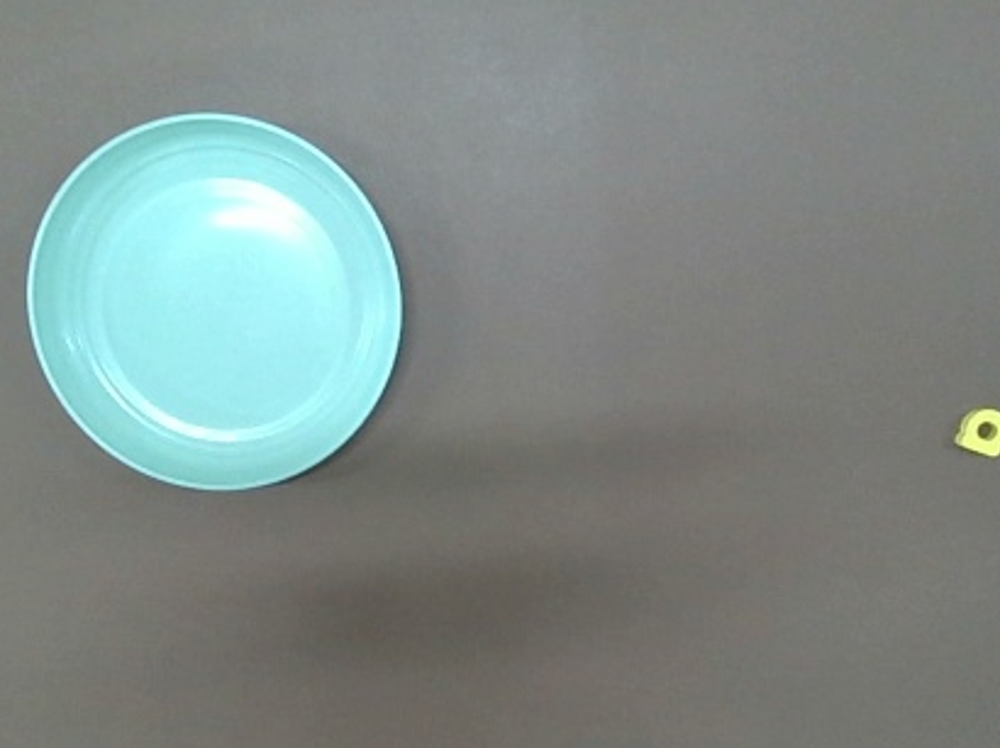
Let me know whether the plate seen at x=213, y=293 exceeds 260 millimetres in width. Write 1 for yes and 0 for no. 0
